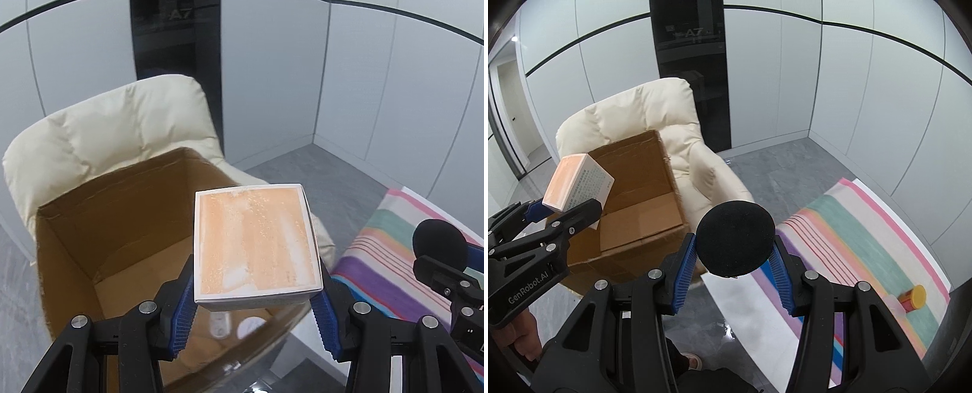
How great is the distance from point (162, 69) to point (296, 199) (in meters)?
0.915

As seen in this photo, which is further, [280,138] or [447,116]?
[280,138]

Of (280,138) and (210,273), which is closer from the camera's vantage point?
(210,273)

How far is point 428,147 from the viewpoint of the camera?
38.16 inches

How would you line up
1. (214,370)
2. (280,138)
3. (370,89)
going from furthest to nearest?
(280,138), (370,89), (214,370)

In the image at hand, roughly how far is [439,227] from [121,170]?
0.396 meters

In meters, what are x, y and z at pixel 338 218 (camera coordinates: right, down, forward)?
(0.472, 0.109, 1.120)

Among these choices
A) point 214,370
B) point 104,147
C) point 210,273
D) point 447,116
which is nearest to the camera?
point 210,273

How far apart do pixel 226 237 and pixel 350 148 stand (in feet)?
5.043

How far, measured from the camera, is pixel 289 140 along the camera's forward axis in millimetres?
1506

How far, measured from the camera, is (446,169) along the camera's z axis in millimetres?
917

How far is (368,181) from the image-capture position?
1.345 meters

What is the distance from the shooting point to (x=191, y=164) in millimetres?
390

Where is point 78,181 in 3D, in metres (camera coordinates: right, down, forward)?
(-0.354, -0.032, 0.437)

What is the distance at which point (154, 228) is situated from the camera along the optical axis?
44.9 centimetres

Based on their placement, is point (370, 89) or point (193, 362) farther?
point (370, 89)

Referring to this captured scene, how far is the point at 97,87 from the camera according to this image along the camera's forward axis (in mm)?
686

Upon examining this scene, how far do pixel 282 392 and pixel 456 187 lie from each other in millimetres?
1242

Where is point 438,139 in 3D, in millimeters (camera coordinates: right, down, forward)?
(991, -297, 898)

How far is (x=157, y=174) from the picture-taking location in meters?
0.388

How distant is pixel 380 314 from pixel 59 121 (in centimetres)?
58.4

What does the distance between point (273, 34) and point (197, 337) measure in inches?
48.14

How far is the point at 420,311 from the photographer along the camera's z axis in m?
0.316
